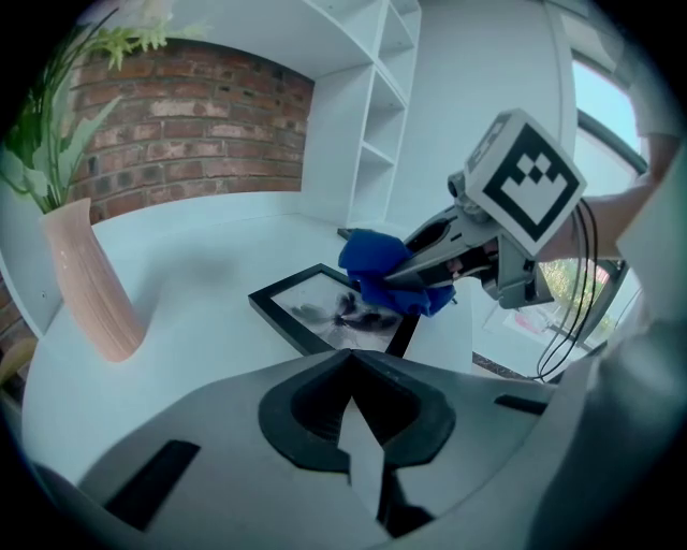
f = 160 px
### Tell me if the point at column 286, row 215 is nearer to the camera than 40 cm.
no

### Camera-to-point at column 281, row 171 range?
It's roughly 52.6 cm from the lens.

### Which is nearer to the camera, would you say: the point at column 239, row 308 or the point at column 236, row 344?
The point at column 236, row 344 is closest.

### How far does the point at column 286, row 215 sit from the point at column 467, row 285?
It's about 56.4 cm.

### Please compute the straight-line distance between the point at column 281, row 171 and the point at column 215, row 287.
Close to 54.6 cm.

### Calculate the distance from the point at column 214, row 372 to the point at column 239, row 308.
Just about 7.0 cm.

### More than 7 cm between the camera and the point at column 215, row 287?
yes

